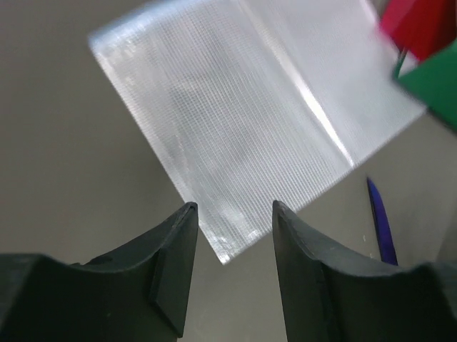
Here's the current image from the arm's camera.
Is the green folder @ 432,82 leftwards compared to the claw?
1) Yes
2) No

2

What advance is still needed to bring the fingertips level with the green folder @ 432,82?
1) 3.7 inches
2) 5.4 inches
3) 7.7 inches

3

